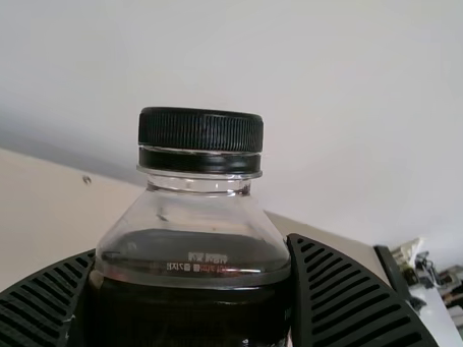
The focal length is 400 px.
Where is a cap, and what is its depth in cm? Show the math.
Location: (197, 133)
Edge pixels: (198, 172), (202, 110)
Size in pixels = √((202 − 198)² + (172 − 110)²) = 62 px
Real size ≈ 1.6 cm
Distance = focal length × real size / size in pixels = 400 × 1.6 / 62 = 10.3 cm
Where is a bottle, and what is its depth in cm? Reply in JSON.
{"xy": [190, 288], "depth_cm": 9.4}
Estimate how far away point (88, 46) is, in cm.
52.8
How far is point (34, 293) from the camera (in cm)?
9.8
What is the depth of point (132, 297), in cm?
9.5
